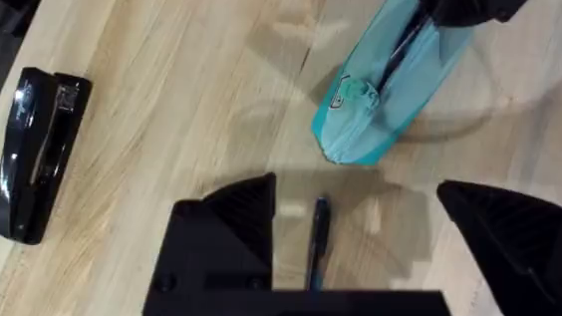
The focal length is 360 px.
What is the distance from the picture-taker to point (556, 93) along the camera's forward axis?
0.367 m

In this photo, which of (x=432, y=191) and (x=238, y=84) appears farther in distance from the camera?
(x=238, y=84)

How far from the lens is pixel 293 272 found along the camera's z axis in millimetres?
358

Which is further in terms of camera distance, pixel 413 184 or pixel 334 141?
pixel 413 184

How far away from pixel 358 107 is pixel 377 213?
0.119 m

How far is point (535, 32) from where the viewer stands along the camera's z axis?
0.378 m

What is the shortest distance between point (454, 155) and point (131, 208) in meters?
0.336

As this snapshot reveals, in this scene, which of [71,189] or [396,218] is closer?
[396,218]

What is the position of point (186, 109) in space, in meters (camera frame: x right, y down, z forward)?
(-0.101, -0.053, 0.391)

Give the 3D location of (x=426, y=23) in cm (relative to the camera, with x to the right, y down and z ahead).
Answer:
(11.6, -10.7, 29.2)

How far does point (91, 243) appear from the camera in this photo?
1.233 ft

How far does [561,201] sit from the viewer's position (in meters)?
0.351

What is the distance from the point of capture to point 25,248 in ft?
1.247

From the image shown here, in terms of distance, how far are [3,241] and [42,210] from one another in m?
0.060

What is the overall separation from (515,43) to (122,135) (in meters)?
0.424

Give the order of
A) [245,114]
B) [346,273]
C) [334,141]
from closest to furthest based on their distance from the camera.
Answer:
[334,141] < [346,273] < [245,114]

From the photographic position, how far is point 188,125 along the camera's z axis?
0.388m

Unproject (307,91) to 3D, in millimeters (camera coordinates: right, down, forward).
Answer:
(28, -70, 385)

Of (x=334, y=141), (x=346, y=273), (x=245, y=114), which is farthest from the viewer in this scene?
(x=245, y=114)

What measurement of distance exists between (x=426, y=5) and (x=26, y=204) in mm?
404

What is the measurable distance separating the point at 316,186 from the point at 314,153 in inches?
1.38

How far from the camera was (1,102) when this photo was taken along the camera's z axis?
0.408 m

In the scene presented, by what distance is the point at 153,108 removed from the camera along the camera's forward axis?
1.292ft
